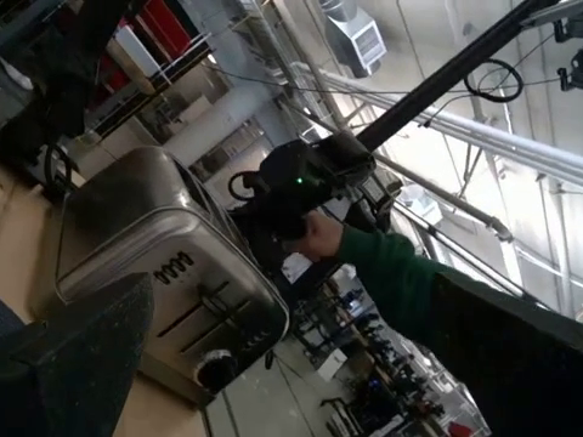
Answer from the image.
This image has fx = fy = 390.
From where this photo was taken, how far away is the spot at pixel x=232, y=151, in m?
about 5.008 m
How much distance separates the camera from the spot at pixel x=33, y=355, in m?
about 0.057 m
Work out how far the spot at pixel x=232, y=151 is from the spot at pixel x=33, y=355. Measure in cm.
about 508.1 cm
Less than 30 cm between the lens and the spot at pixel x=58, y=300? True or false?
false
